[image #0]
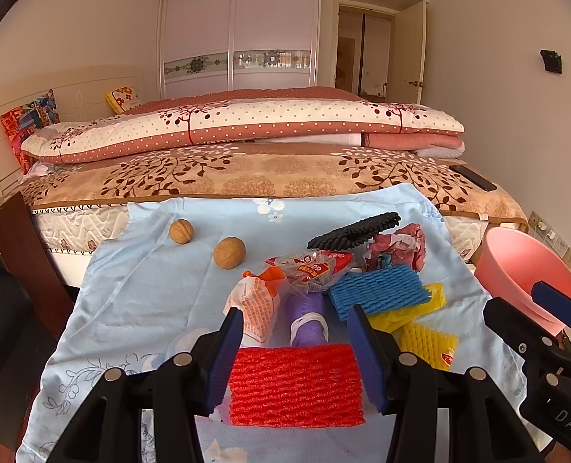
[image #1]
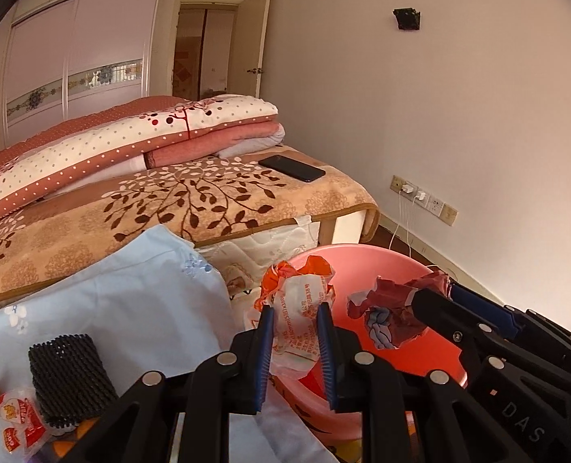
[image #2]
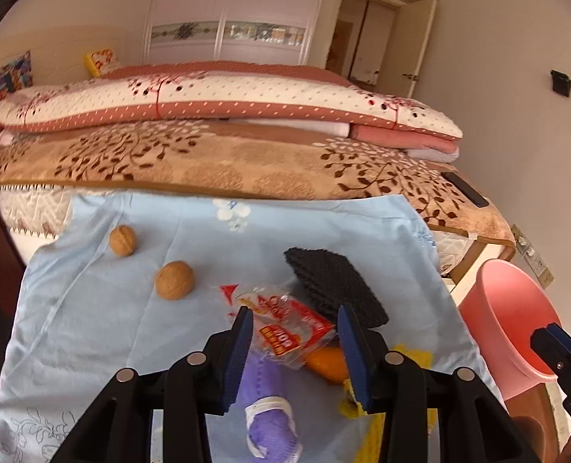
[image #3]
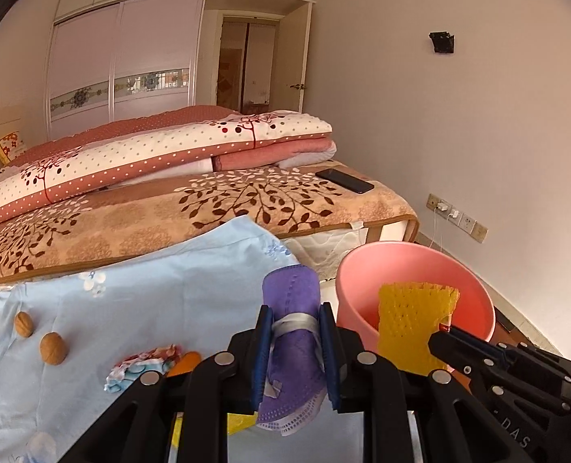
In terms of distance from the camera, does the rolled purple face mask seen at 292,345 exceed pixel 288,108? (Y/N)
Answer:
N
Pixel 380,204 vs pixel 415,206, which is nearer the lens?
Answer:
pixel 380,204
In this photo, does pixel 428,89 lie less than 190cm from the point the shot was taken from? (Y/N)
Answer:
Y
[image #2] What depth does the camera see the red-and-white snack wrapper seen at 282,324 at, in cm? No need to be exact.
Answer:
The depth is 16cm.
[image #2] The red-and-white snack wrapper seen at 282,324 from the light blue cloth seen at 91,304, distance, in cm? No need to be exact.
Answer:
Straight line: 19cm.
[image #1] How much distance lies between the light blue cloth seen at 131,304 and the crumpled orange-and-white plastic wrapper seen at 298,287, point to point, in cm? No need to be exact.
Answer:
Somewhere around 22cm.
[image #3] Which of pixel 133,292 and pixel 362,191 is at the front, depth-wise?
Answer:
Pixel 133,292, by the look of it.
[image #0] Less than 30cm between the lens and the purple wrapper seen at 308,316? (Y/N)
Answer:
Y
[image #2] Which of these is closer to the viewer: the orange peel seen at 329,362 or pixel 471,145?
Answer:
The orange peel seen at 329,362 is closer.
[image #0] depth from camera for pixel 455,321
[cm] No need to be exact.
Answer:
Its depth is about 21cm.
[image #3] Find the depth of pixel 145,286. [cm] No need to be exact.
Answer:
30cm or so.
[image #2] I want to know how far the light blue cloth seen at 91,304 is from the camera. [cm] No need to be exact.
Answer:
That's 18cm.
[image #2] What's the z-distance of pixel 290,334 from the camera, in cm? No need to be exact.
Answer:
Estimated at 15cm.
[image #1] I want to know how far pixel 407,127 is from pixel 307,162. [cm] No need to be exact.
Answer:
Estimated: 87cm.
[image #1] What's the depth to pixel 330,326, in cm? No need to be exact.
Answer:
Its depth is about 10cm.
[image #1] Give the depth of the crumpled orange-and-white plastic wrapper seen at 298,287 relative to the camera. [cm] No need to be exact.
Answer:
About 13cm.
